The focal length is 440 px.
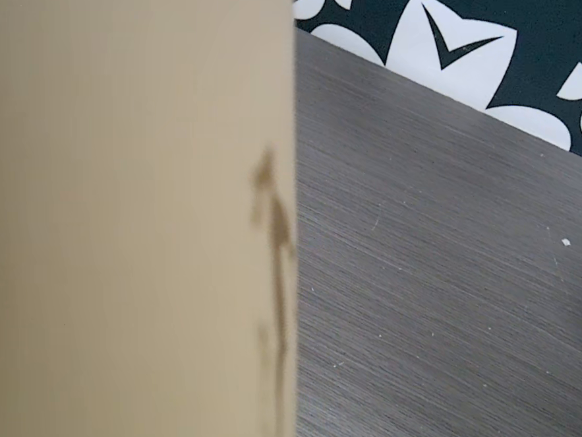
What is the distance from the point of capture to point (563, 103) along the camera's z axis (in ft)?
1.54

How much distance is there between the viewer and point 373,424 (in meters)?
0.31

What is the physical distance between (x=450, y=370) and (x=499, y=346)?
4.8cm

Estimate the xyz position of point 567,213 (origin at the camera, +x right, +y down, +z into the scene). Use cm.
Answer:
(26.8, -0.2, 42.8)

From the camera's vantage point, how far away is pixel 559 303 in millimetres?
372

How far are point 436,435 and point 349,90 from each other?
0.34m

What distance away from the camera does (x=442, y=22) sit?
485 mm

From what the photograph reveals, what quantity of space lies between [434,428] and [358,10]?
416mm

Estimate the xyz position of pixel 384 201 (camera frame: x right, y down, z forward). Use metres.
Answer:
(0.088, -0.013, 0.422)

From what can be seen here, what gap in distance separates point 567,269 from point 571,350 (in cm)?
7.4

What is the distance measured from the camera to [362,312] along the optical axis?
0.36 meters

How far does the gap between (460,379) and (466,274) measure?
3.59 inches

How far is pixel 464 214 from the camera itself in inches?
16.49

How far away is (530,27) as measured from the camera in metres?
0.45

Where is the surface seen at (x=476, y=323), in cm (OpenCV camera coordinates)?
(15.4, 8.3, 35.8)

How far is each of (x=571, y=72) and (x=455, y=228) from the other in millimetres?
192

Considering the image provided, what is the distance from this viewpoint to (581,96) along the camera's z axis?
18.04 inches

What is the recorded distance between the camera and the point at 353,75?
514 mm
